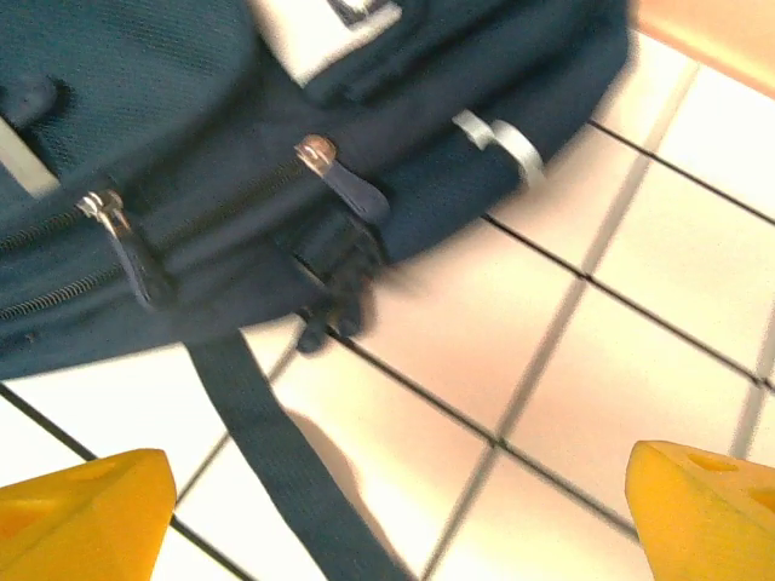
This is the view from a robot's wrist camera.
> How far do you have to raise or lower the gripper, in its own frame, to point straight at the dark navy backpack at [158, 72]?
up 6.8cm
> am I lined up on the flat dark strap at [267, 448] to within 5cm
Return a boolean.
false
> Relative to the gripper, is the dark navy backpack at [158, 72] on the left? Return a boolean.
true
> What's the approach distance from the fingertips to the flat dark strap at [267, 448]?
8.2cm
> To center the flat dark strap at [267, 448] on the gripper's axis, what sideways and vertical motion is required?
left 5.3cm, then down 7.4cm
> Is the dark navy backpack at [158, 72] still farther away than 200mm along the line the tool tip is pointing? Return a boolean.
false
